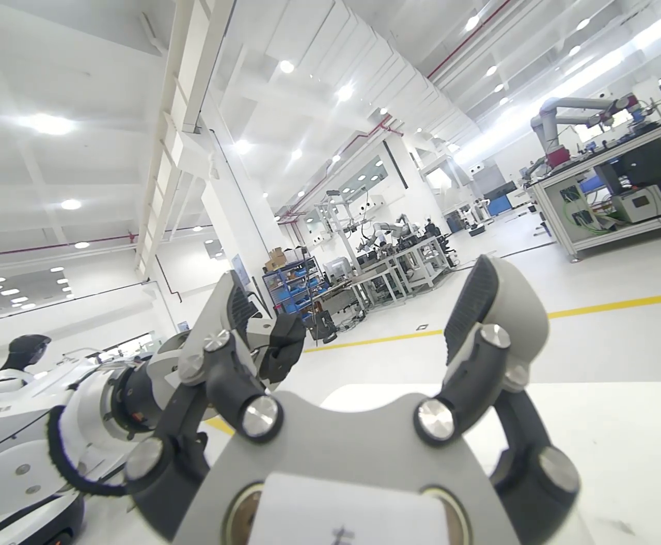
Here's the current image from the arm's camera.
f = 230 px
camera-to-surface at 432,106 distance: 4.97m
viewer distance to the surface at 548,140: 2.60m
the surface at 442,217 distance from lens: 6.12m
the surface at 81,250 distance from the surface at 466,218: 9.12m
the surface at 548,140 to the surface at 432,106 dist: 3.09m
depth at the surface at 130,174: 4.17m
